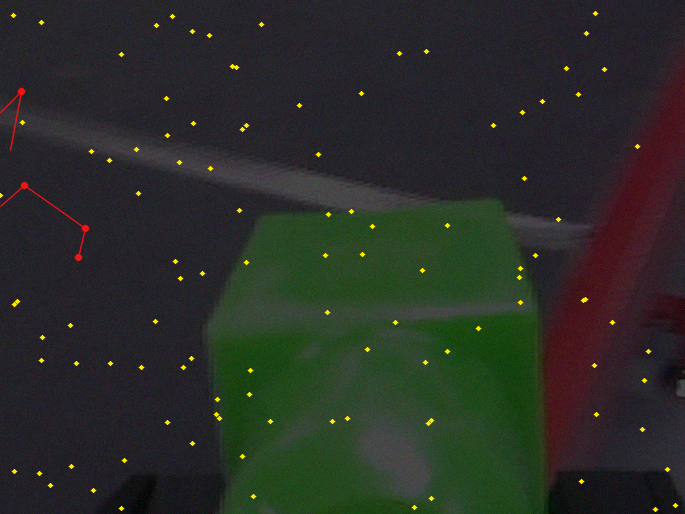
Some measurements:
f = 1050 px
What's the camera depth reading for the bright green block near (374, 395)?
98 millimetres
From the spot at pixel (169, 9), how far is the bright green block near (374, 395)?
894 millimetres
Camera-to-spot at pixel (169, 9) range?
946 millimetres
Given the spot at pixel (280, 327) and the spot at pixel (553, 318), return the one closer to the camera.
The spot at pixel (280, 327)
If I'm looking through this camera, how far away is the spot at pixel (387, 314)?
106 millimetres
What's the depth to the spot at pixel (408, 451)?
94 millimetres
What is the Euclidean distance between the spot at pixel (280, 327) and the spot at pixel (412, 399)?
17 millimetres
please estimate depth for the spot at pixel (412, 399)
98 millimetres
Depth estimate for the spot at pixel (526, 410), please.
110 millimetres
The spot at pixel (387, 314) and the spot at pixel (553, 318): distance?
500 millimetres
